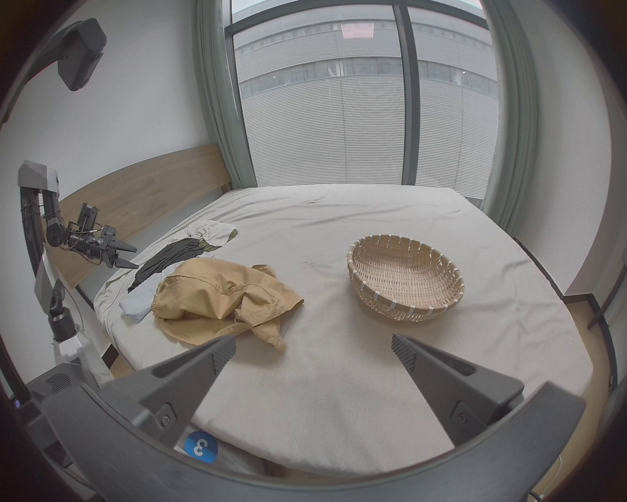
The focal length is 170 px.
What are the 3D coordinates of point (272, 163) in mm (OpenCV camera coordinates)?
(-375, -808, 1416)

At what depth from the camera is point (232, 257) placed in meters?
0.587

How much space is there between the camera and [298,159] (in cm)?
135.5

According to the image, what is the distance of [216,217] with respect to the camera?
92.7 cm

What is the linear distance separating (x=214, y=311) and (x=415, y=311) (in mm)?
403

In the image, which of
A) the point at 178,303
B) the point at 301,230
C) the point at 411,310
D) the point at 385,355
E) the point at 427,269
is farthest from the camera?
the point at 301,230

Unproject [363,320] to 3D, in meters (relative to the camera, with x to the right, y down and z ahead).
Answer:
(0.106, 0.144, 0.333)

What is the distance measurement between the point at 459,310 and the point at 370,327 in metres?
0.219

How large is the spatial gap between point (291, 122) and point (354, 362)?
1.590 m

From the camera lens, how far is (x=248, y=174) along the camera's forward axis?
142.0 cm

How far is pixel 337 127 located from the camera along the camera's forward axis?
3.776ft

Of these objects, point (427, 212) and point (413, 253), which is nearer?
point (413, 253)

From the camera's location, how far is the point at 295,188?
4.146 ft

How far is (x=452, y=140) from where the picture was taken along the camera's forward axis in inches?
34.41

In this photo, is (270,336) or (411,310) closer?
(411,310)

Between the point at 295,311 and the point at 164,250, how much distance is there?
2.212 ft

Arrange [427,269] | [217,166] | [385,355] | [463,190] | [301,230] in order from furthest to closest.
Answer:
[217,166] > [463,190] > [301,230] > [427,269] > [385,355]

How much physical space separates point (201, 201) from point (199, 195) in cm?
10.4

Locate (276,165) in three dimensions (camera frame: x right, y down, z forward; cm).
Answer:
(-33.1, -78.6, 141.9)

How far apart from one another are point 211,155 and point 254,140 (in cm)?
41.0

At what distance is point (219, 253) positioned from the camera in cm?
62.4

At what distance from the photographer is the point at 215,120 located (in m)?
1.115

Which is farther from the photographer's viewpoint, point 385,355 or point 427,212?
point 427,212
